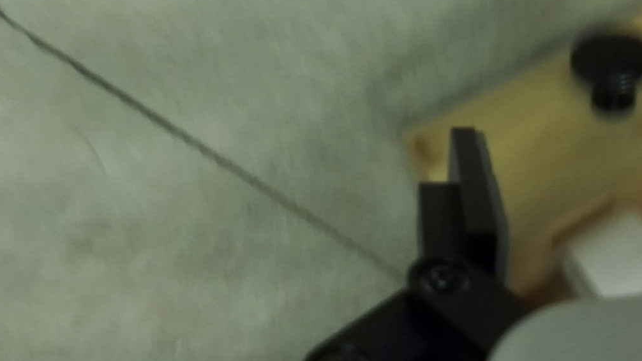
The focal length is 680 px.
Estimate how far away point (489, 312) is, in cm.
9.9
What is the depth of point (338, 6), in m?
0.24
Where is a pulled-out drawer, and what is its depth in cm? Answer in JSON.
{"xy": [533, 126], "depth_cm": 26.9}
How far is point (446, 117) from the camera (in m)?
0.28
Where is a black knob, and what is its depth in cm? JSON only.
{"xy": [614, 58], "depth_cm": 24.9}
